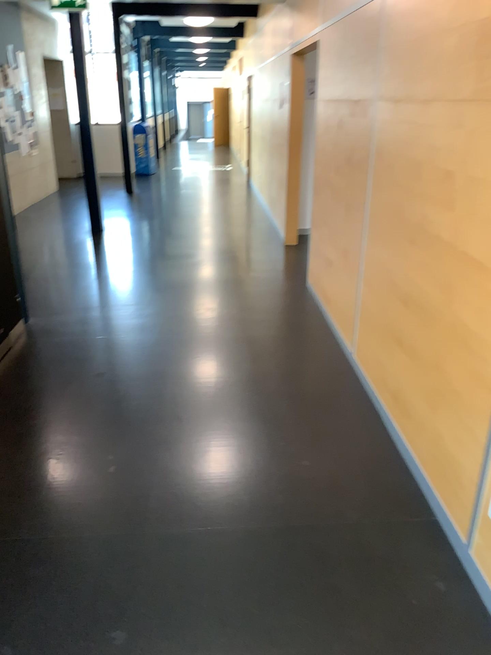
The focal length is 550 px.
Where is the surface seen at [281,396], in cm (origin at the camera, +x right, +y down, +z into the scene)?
(21, 44, 312)

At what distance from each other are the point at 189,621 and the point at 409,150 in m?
2.02

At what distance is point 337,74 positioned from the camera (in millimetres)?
3631

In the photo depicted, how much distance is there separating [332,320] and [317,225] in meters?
0.79

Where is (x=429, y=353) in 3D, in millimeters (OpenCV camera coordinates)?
(751, 133, 2211)

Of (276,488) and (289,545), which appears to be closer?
(289,545)

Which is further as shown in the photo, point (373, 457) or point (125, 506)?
point (373, 457)

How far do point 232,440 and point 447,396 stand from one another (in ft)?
3.59

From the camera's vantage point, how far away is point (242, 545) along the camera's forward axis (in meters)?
2.06

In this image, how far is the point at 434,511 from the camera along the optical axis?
2182 mm

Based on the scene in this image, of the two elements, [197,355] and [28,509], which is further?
[197,355]

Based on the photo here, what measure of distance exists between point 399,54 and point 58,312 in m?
3.08

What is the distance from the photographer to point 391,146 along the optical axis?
8.55 feet

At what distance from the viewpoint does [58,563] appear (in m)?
1.97

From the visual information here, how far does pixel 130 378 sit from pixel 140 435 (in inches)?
24.7

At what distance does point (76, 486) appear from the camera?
2.36 meters

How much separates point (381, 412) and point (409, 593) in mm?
1137

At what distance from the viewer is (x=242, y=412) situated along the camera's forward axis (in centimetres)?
296

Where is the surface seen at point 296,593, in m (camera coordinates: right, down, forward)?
(0.18, 0.93, 1.85)

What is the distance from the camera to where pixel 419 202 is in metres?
2.28

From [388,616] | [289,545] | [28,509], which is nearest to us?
[388,616]

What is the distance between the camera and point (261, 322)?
4.14 metres

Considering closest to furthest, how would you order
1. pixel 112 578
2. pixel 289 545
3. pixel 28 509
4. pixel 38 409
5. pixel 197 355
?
pixel 112 578 → pixel 289 545 → pixel 28 509 → pixel 38 409 → pixel 197 355
